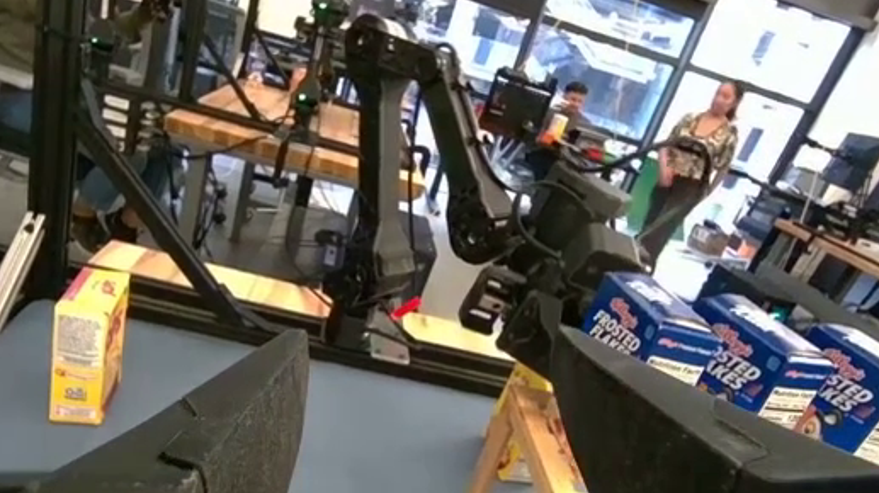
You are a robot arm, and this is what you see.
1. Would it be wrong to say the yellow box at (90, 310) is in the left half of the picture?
No
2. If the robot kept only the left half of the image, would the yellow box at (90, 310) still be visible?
Yes
